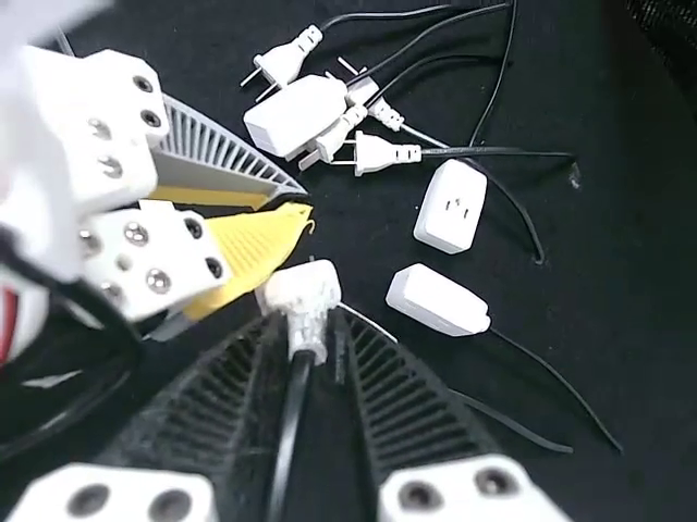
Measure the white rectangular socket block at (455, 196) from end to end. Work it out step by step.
Physical span ≈ 5.2 cm
Edges: (439, 249), (465, 164)
Apparent span = sqrt((465 - 439)^2 + (249 - 164)^2) = 89 px
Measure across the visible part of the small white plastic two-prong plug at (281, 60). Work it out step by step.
Physical span ≈ 2.0 cm
Edges: (274, 47), (293, 80)
Apparent span = sqrt((293 - 274)^2 + (80 - 47)^2) = 38 px
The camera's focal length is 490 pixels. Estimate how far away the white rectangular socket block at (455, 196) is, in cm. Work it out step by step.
Depth = focal length * physical span / apparent span = 490 * 5.2 / 89 = 28.6 cm
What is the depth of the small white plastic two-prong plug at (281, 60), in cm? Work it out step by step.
Depth = focal length * physical span / apparent span = 490 * 2.0 / 38 = 25.8 cm
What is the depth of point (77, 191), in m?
0.101
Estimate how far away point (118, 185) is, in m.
0.109
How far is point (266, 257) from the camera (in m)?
0.147
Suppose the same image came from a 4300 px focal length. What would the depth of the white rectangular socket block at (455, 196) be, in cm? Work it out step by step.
Depth = focal length * physical span / apparent span = 4300 * 5.2 / 89 = 251.2 cm
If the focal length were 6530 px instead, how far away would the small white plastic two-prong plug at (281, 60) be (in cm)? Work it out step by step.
Depth = focal length * physical span / apparent span = 6530 * 2.0 / 38 = 343.7 cm
